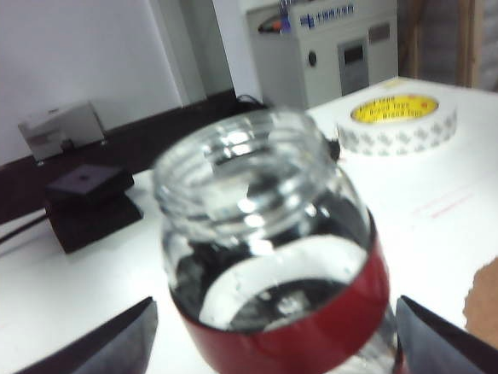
Which gripper-frame move puts the fingers right at the bottle at 275,268? I need it in mm. Number only. Positive means left and up and forward. Answer: (-11, 25, 3)
